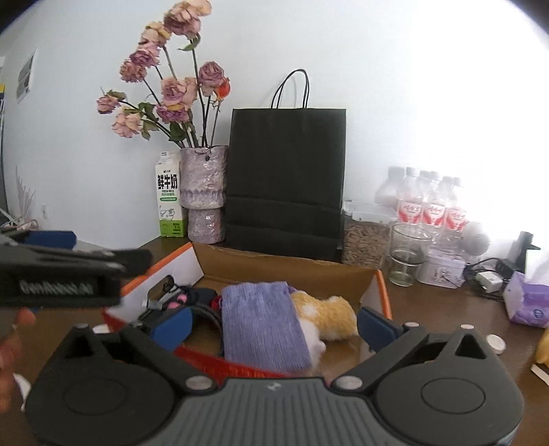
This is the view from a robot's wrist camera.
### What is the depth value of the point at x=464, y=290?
Roughly 44.4 centimetres.

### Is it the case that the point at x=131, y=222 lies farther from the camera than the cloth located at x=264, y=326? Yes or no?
Yes.

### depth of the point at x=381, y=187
Roughly 56.4 centimetres.

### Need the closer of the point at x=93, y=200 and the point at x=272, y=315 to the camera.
The point at x=272, y=315.

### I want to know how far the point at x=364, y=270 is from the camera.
Roughly 38.2 centimetres.

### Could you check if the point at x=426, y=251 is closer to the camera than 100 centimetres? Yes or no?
Yes.

